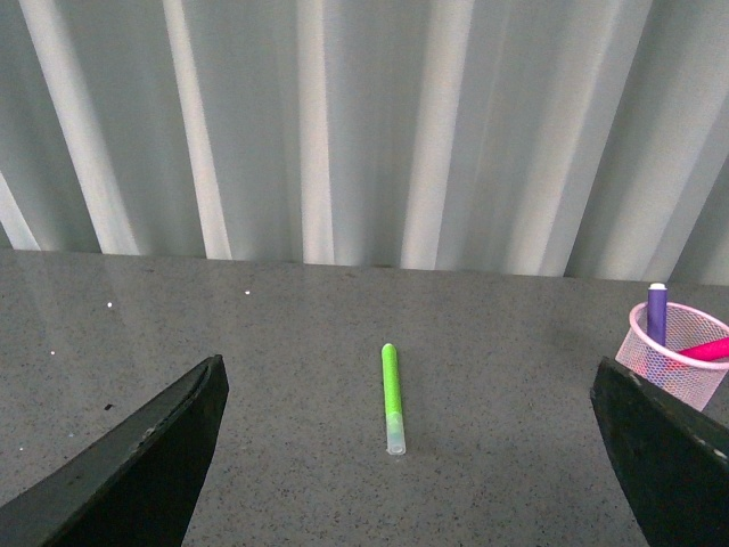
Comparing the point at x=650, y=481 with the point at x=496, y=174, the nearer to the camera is the point at x=650, y=481.
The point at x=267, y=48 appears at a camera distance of 21.6 inches.
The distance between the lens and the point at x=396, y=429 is 16.1 inches.
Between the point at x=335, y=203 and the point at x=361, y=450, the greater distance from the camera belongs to the point at x=335, y=203.
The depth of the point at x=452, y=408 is 17.4 inches.
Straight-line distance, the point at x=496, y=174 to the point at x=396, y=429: 15.3 inches.
